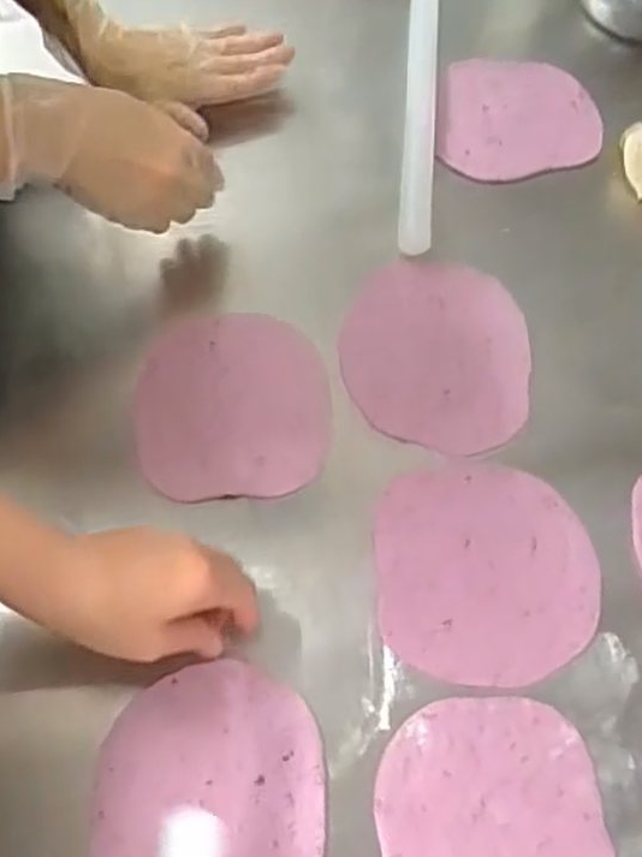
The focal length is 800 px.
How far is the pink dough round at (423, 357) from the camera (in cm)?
59.7
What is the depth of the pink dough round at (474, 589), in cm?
52.1
